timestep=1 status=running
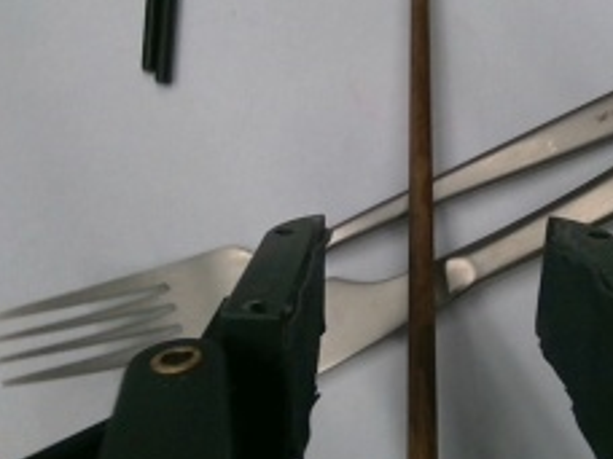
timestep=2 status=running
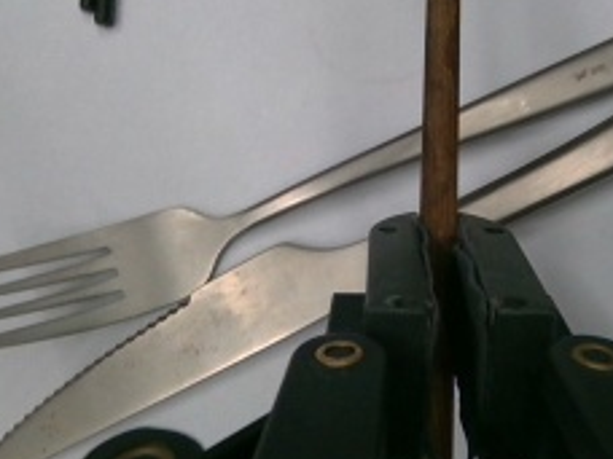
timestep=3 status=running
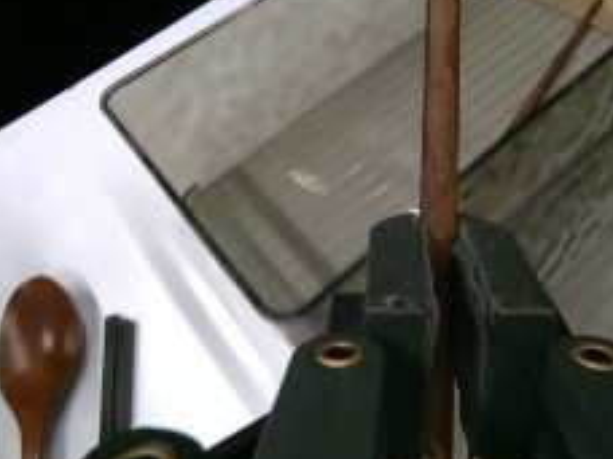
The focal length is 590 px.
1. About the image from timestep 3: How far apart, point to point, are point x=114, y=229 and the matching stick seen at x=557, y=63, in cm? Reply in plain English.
About 25.7 centimeters apart.
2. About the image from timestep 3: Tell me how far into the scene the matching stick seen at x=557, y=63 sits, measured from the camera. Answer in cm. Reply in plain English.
29.7 centimeters from the camera.
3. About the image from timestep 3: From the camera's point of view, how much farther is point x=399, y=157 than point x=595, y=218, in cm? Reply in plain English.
Just about 7.7 centimeters.
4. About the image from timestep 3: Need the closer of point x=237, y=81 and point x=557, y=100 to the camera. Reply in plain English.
That would be point x=557, y=100.
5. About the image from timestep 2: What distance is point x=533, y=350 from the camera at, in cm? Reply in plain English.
Around 6.8 centimeters.
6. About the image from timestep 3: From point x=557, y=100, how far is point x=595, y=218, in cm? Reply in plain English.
roughly 5.5 centimeters
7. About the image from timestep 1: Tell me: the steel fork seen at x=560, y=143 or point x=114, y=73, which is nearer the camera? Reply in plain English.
It's the steel fork seen at x=560, y=143.
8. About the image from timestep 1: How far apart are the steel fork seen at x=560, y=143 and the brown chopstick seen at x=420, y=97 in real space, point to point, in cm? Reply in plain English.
Straight line: 3.9 centimeters.
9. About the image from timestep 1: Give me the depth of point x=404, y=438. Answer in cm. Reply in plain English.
The camera is 13.7 centimeters from point x=404, y=438.
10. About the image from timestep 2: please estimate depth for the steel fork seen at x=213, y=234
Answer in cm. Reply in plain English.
I'd say 14.5 centimeters.
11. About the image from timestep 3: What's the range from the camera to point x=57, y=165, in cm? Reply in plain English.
Around 38.2 centimeters.
